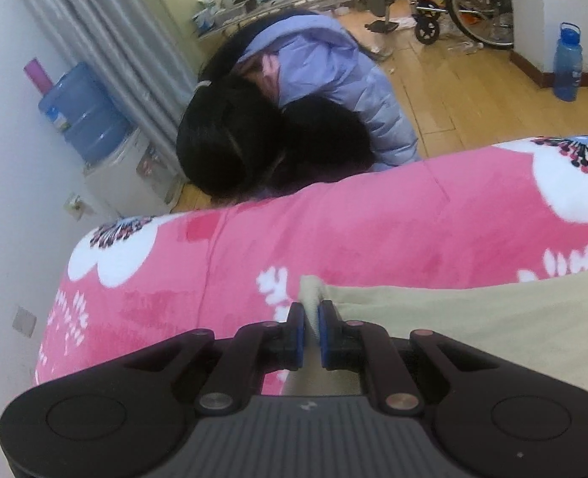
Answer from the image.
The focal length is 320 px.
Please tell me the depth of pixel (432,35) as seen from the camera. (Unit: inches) 51.4in.
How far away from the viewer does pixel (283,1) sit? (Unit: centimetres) 119.0cm.
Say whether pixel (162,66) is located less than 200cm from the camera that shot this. Yes.
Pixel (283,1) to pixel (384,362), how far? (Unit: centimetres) 162.2cm.
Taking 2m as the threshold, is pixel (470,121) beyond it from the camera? No.
